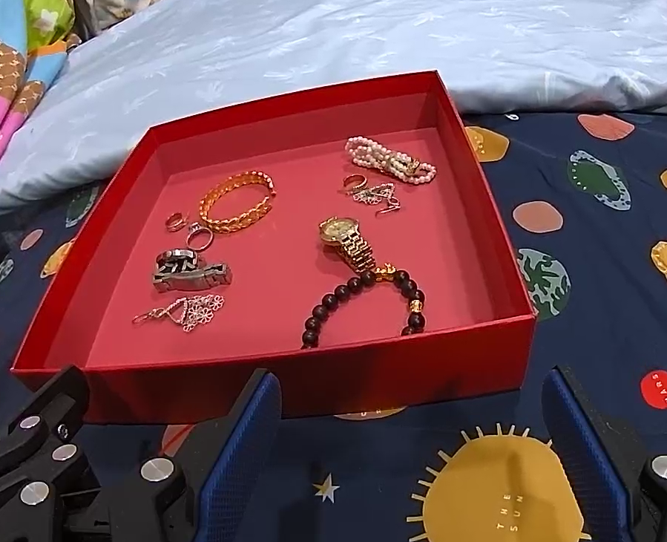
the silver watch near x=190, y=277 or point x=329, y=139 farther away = point x=329, y=139
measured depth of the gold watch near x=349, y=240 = 249 millimetres
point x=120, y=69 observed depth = 573 millimetres
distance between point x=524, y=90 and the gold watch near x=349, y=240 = 205 millimetres
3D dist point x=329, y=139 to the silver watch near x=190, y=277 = 163 millimetres
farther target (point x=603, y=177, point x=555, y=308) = point x=603, y=177
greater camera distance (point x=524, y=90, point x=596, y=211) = point x=524, y=90
